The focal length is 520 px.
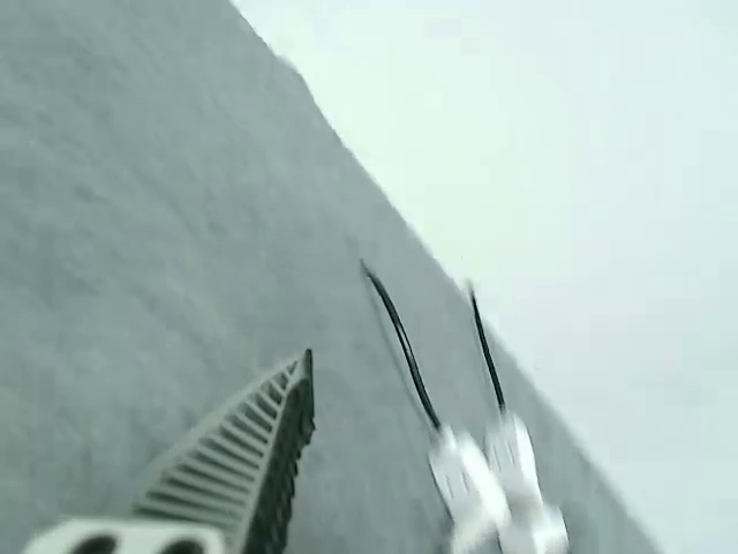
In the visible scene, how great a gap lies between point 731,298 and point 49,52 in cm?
51.6

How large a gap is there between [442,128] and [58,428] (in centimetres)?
35.5

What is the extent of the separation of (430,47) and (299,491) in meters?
0.34

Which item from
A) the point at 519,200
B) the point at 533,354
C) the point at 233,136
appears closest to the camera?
the point at 233,136

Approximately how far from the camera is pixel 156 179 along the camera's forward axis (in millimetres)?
260

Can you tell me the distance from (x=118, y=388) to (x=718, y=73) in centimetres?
43.9

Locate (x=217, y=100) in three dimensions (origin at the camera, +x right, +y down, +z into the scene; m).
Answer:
(-0.095, -0.113, 0.333)

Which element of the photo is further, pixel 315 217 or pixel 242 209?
pixel 315 217

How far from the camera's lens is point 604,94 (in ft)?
1.31

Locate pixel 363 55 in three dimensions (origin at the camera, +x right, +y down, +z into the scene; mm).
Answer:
(-2, -179, 422)

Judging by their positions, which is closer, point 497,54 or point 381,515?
point 381,515

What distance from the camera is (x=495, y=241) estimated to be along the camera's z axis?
1.544ft

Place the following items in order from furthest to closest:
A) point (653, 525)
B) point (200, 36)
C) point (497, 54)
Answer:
1. point (653, 525)
2. point (497, 54)
3. point (200, 36)

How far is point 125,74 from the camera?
0.28m

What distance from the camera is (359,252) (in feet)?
1.26

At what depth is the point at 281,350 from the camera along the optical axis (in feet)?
0.90

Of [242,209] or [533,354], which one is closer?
[242,209]

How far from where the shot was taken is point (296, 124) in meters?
0.40

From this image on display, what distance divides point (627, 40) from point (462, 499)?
341 millimetres

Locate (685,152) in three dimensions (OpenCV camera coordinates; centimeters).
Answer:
(24.7, -9.7, 40.4)

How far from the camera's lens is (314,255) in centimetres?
33.6

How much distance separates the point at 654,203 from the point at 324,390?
317 mm

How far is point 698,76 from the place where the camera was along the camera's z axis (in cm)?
38.2
